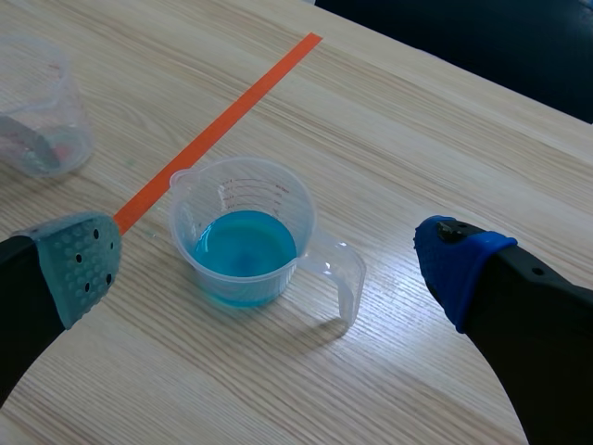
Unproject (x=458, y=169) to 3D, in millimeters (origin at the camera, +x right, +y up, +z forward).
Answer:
(173, 57, 399)

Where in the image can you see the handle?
(337, 278)

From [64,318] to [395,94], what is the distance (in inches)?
17.30

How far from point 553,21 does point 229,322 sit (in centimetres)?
54.1

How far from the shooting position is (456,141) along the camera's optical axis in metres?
0.420

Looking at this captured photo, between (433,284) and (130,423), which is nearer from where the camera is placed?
(433,284)

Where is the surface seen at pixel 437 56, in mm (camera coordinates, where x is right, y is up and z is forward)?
(208, 252, 550)

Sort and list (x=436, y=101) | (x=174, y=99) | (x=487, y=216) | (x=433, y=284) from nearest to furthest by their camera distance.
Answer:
(x=433, y=284) → (x=487, y=216) → (x=174, y=99) → (x=436, y=101)

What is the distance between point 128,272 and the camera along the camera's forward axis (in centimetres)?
29.7

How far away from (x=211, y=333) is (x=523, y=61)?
1.710ft

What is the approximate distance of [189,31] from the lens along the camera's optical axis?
46.4 centimetres

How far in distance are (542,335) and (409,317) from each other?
248 mm

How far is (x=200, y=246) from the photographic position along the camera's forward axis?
11.38 inches

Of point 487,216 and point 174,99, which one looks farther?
point 174,99

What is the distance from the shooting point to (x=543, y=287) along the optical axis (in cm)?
6.8

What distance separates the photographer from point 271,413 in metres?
0.258

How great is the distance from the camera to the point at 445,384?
0.924 feet

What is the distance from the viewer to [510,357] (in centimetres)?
7.9
